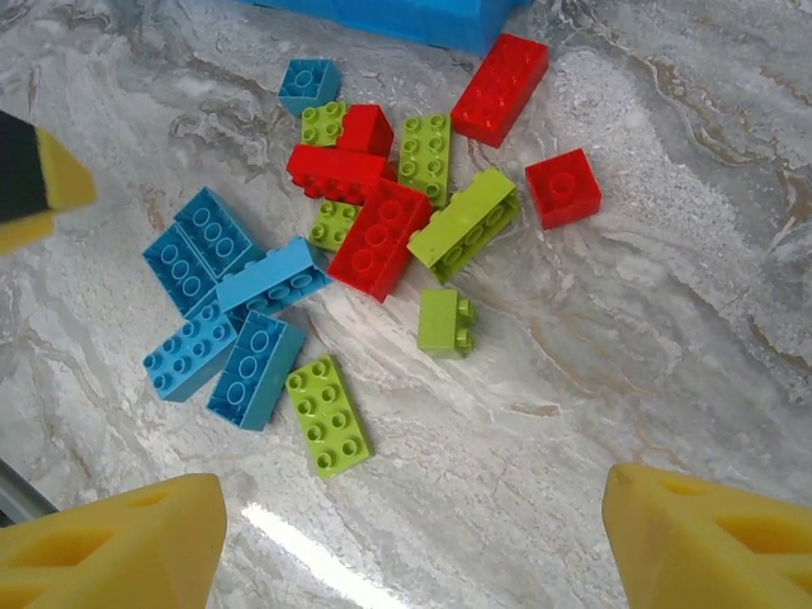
How far should the hand move laterally to line up with the lime brick at (329, 414) (inches)?
Left: 1.8 inches

Along the tool's up/down axis, how far is the lone red brick at (562, 188) from the gripper's pointing line (inches)?
Up: 0.6 inches

Along the gripper's pointing direction, would the lone red brick at (562, 188) lie beyond a 6 inches advance? True or false?
True

Let me know the depth of the lime brick at (329, 414). (in inches)
11.0 inches

which way to nudge the arm for the lone red brick at (562, 188), left or right
Right

